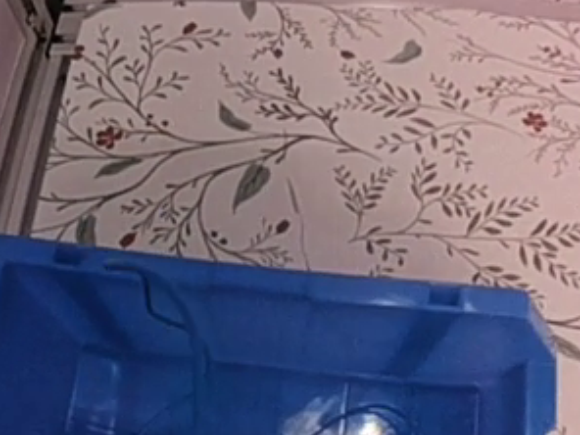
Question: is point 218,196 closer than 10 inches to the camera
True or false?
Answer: False.

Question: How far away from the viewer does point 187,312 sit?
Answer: 10.3 inches.

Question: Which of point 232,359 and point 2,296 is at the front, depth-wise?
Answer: Point 2,296.

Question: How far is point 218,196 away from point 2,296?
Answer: 6.2 inches.

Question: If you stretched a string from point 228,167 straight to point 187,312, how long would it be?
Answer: 5.3 inches.

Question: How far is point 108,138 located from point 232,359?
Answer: 6.2 inches.

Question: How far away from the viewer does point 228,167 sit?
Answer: 14.9 inches.

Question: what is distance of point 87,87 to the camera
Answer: 15.8 inches.

